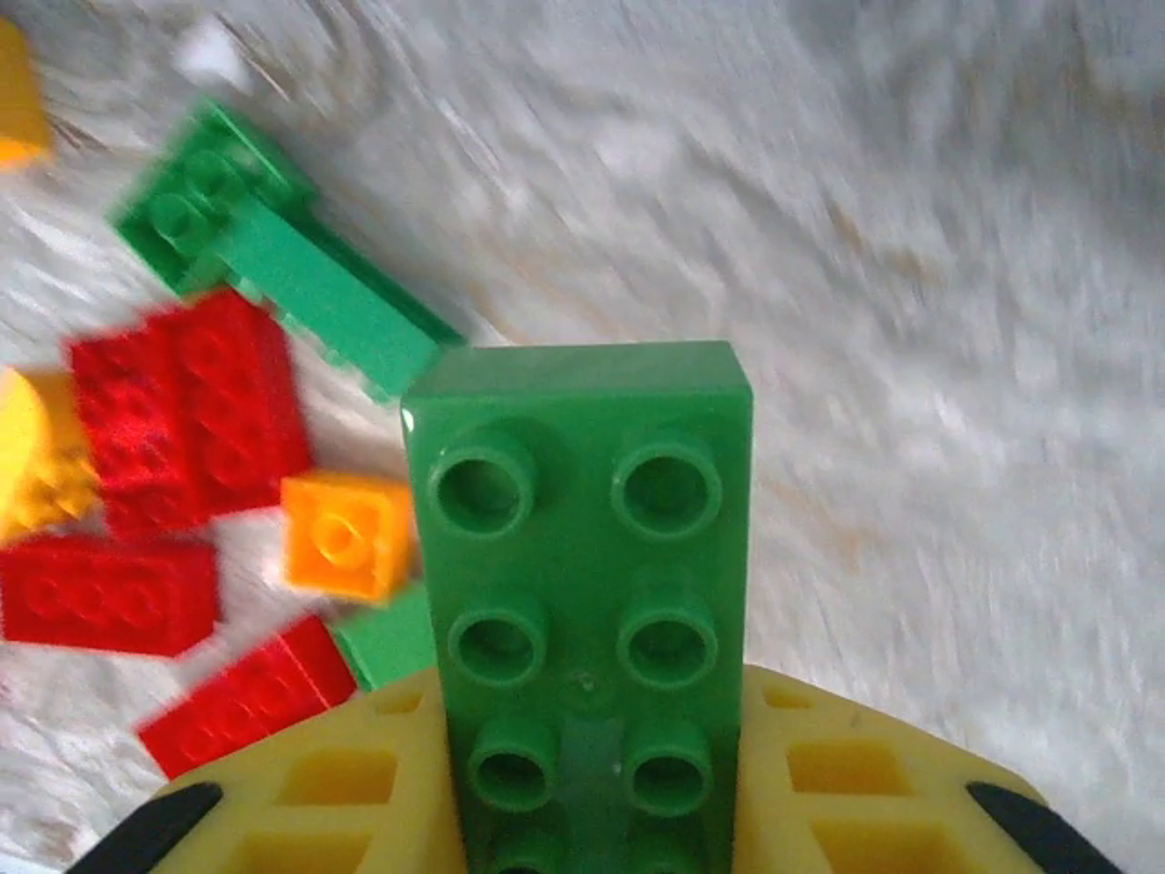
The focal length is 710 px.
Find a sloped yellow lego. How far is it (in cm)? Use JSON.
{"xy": [46, 472], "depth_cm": 21.0}
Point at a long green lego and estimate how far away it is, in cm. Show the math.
Location: (579, 472)
Edges: (432, 608), (743, 608)
Apparent span = 743 - 432 = 311 px
Real span: about 3.1 cm
Depth = focal length * real span / apparent span = 710 * 3.1 / 311 = 7.1 cm
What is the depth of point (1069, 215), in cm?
18.8
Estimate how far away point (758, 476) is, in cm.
20.8
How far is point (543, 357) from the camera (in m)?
0.075
